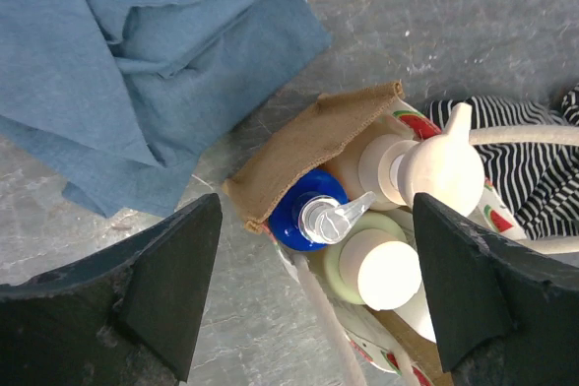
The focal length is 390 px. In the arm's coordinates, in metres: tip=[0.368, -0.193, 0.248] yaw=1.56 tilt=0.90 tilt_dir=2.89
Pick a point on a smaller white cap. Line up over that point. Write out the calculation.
Smaller white cap: pixel (379, 267)
Spot straight below the gripper: (260, 171)
Error right in the picture: about 0.067 m
Error up in the picture: about -0.059 m
Picture right, in the arm's axes = (cos(yaw), sin(yaw)) = (cos(1.56), sin(1.56)) = (0.011, 1.000)
Picture up, in the arm's axes = (-sin(yaw), cos(yaw)) = (-1.000, 0.011)
Move = error right * picture right + error up * picture up = 0.067 * (0.011, 1.000) + (-0.059) * (-1.000, 0.011) = (0.060, 0.066) m
Goal = tip + move = (0.368, -0.193) + (0.060, 0.066) = (0.428, -0.127) m
Length of the move = sqrt(0.060^2 + 0.066^2) = 0.089 m
Already lined up (within 0.02 m)? 0.089 >= 0.02, so no
